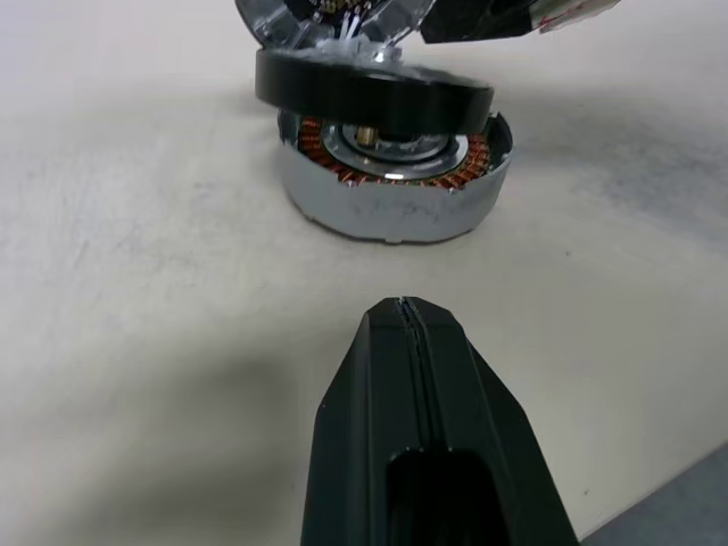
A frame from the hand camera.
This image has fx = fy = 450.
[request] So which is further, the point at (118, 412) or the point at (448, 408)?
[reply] point at (118, 412)
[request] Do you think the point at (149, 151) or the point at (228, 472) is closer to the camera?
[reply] point at (228, 472)
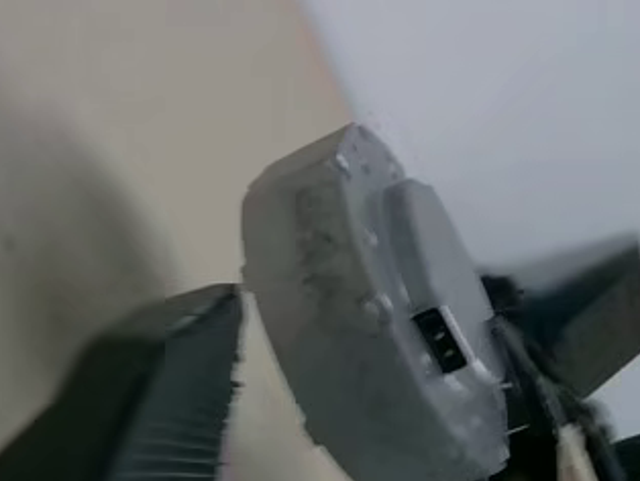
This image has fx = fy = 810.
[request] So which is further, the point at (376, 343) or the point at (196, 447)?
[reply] point at (376, 343)
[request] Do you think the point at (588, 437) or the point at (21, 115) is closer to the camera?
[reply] point at (588, 437)
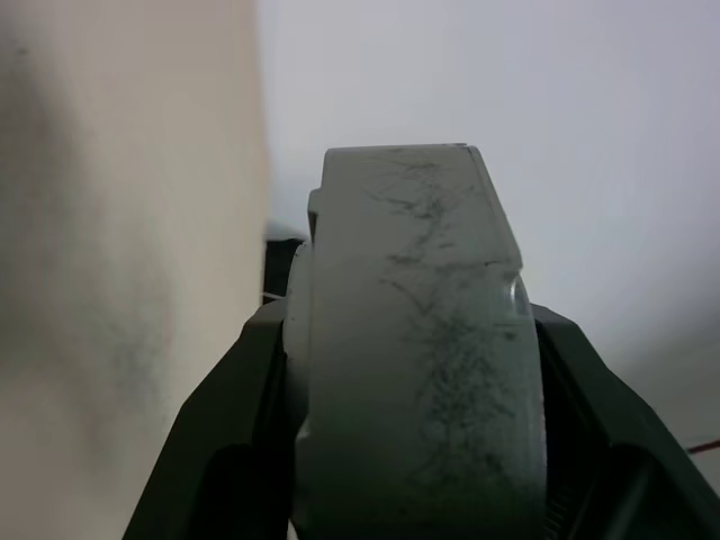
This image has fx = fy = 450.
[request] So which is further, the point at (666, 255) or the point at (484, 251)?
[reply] point at (666, 255)
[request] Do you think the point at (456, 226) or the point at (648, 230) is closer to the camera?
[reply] point at (456, 226)
